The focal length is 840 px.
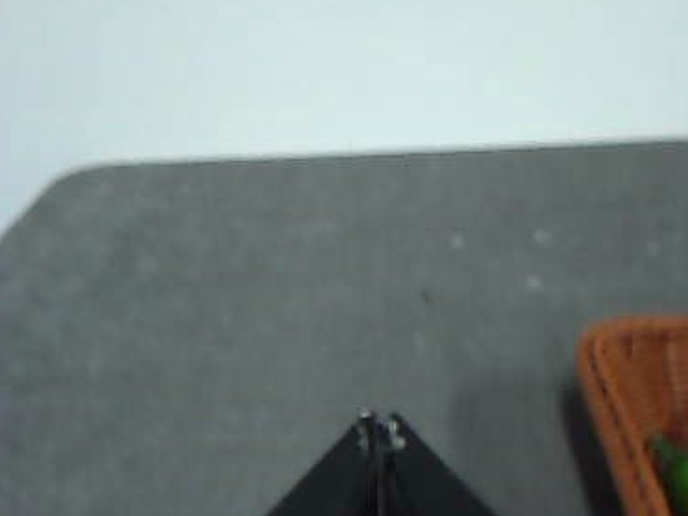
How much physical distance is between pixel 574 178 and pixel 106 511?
485 millimetres

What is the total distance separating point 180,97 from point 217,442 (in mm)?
427

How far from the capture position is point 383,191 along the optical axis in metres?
0.733

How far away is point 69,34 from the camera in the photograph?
0.764m

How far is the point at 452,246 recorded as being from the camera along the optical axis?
2.080 ft

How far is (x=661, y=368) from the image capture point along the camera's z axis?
0.423m

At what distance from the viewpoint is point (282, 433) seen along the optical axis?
0.458 m

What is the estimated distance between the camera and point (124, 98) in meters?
0.792

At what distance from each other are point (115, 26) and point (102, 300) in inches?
11.35

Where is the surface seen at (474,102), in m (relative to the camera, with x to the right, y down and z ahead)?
(0.123, -0.146, 0.788)

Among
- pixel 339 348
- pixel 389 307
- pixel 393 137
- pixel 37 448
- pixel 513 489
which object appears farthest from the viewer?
pixel 393 137

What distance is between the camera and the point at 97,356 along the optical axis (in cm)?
53.6

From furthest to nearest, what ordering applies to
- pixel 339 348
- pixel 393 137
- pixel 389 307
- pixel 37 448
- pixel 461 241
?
pixel 393 137, pixel 461 241, pixel 389 307, pixel 339 348, pixel 37 448

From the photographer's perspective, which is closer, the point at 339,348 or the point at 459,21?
the point at 339,348

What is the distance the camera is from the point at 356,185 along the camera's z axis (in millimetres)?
745

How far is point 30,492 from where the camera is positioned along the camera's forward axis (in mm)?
432

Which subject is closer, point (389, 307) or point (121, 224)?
point (389, 307)

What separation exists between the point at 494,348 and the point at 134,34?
1.490 ft

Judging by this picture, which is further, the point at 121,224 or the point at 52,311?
the point at 121,224

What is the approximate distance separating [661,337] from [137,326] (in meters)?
0.330

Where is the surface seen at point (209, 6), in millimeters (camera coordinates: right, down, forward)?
(-117, -221, 750)

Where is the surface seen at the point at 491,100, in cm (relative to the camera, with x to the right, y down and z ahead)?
(13.8, -14.8, 78.7)

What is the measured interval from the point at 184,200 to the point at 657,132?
0.451 metres
